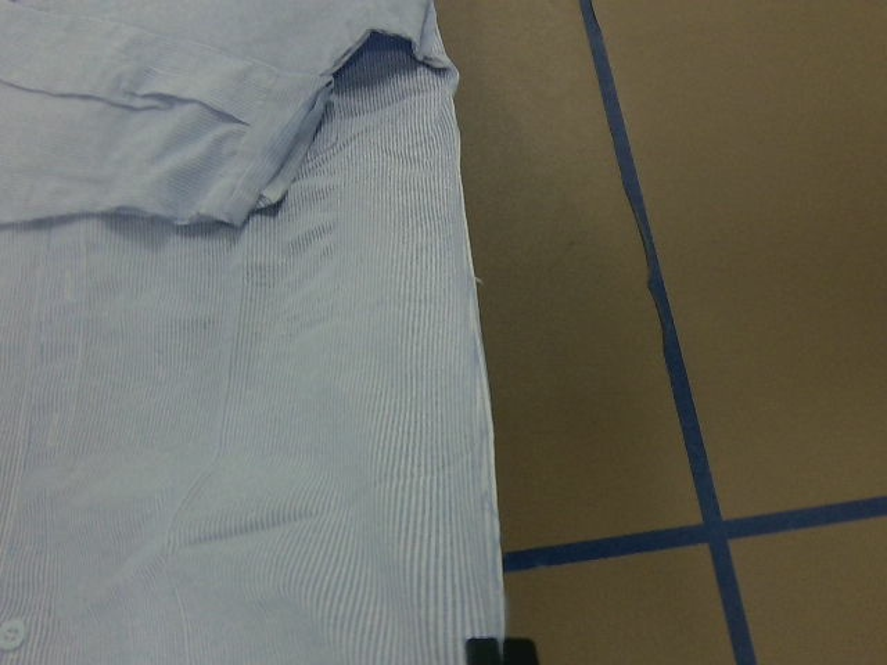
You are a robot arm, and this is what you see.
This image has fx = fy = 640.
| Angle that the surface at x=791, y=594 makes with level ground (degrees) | 0 |
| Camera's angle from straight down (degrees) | 17 |
